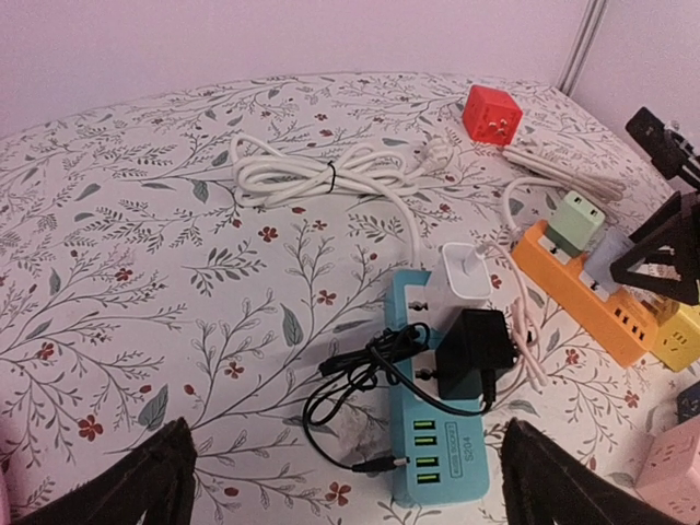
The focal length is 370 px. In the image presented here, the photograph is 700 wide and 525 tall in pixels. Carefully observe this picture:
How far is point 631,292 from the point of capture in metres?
0.30

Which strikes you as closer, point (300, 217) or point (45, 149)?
point (300, 217)

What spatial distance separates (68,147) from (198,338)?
1.131ft

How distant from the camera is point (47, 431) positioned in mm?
176

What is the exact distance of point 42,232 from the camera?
0.28 m

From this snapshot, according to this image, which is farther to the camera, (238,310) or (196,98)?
(196,98)

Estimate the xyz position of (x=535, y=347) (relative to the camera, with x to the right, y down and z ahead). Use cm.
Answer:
(15.1, 7.2, 26.8)

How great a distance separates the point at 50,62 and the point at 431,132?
0.54 meters

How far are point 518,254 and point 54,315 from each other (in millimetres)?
400

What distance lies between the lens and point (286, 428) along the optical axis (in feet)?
0.69

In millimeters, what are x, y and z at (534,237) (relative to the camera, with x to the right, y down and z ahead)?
(166, -18, 303)

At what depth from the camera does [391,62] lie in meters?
0.57

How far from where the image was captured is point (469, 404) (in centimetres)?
20.1

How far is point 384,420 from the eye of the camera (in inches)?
8.73

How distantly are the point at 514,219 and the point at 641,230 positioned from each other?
139mm

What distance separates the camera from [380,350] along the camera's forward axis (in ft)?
0.67

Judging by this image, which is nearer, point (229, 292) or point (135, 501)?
point (135, 501)

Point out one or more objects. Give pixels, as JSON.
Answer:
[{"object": "coiled cable", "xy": [318, 176]}]
